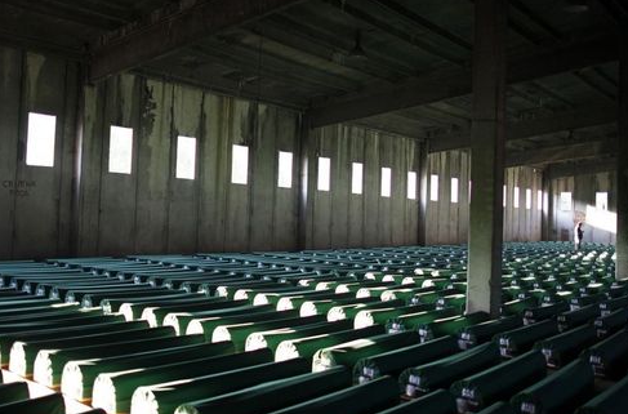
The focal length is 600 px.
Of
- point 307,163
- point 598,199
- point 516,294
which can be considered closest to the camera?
point 516,294

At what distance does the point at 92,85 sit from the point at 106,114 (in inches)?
32.5

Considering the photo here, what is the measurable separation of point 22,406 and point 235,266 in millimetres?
9877

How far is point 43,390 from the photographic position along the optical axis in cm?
447

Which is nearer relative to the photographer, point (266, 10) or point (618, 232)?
point (266, 10)

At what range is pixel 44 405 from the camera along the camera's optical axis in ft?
10.8

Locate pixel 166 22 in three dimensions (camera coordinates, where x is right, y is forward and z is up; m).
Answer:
(-3.14, 12.57, 3.93)

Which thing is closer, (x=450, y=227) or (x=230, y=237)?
(x=230, y=237)

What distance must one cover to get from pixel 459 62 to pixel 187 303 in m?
12.0

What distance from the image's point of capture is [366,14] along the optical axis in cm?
1304

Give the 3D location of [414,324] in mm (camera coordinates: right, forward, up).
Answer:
(1092, 6552, -1277)

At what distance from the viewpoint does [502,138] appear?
779cm

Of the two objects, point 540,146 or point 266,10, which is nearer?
point 266,10

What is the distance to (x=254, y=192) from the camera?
63.8 feet

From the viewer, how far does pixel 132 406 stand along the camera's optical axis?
375 cm

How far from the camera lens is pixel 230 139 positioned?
18.9 meters

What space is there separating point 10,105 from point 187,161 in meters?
5.21

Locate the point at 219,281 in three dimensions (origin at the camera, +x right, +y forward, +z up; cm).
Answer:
(-153, 963, -121)

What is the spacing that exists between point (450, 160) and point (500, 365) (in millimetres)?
26601

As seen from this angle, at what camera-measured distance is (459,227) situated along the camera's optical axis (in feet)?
102

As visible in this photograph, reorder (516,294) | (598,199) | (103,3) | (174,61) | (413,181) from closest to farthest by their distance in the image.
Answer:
1. (516,294)
2. (103,3)
3. (174,61)
4. (413,181)
5. (598,199)

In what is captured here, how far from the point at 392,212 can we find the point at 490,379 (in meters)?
21.8

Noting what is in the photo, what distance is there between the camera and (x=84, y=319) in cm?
609
